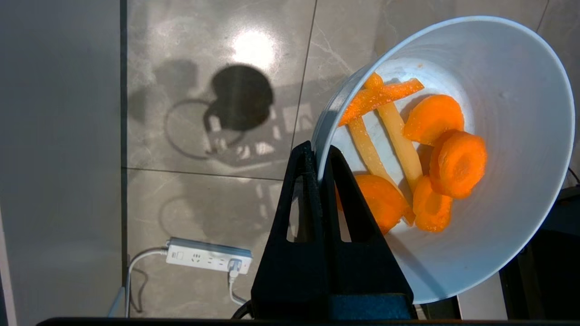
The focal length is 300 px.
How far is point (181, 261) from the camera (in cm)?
72.7
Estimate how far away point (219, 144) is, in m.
0.683
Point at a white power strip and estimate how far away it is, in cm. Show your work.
Pixel: (190, 252)
Opposite edges: (168, 250), (251, 262)
Apparent size = sqrt((251 - 168)^2 + (262 - 250)^2) = 84 px
True size: about 20.9 cm
Distance from the camera = focal length * true size / apparent size = 300 * 20.9 / 84 = 74.6 cm
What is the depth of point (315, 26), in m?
0.641
